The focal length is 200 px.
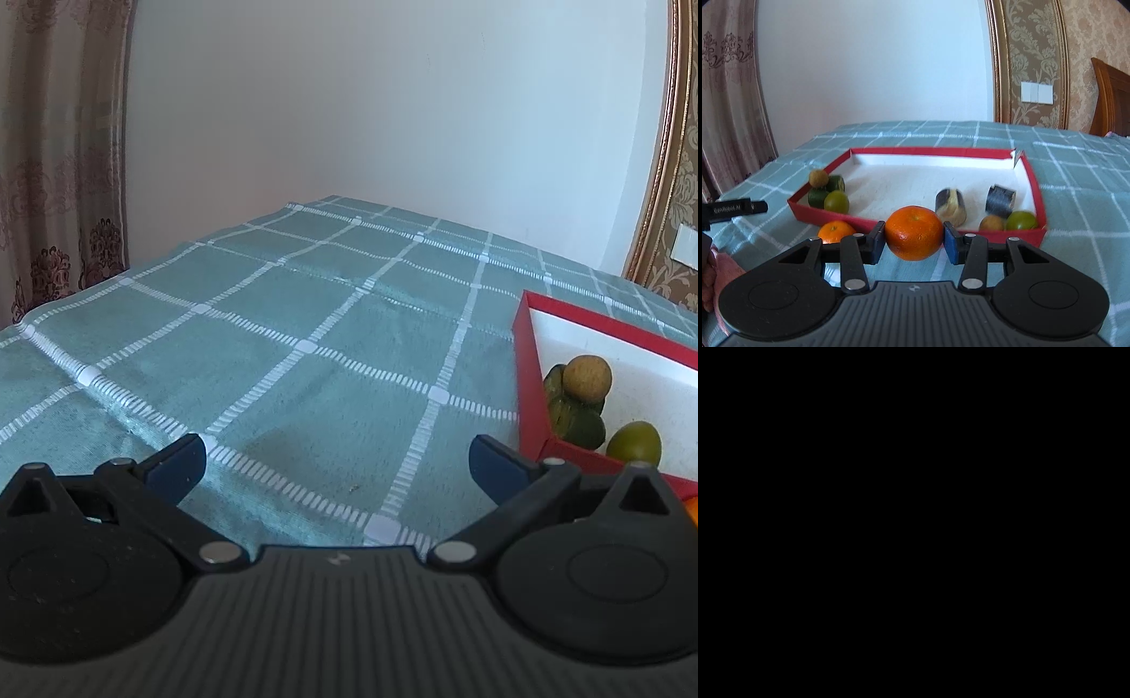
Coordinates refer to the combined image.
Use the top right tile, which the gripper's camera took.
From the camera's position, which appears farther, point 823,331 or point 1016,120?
point 1016,120

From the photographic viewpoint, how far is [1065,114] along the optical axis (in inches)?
28.77

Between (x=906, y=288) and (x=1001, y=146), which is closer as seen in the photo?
(x=906, y=288)

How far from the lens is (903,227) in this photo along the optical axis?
0.389 feet

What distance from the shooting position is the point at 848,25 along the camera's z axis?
70.2cm

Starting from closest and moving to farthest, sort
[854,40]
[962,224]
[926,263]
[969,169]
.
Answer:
[926,263]
[962,224]
[969,169]
[854,40]

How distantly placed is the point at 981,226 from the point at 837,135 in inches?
22.94

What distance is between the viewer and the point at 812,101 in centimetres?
88.2

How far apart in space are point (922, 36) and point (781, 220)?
862mm

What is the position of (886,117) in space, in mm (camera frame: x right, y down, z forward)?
(-132, -284, 908)

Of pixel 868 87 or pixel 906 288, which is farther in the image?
pixel 868 87

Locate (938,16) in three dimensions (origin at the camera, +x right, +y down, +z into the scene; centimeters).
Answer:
(10.6, -71.1, 66.8)

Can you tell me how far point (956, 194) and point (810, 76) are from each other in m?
0.983

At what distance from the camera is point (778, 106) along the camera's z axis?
2.922 ft

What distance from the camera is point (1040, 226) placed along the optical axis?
16.7cm

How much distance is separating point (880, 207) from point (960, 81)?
76.0 centimetres

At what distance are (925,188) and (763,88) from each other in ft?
3.857

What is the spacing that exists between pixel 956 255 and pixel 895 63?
0.893 metres

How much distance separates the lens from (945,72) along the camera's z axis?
79.0 cm

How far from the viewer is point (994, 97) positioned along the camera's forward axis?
737mm

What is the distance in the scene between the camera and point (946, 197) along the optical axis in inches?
8.54

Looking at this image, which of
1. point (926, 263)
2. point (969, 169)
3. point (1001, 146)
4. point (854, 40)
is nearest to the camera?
point (926, 263)

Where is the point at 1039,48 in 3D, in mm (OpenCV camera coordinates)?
(547, -570, 609)
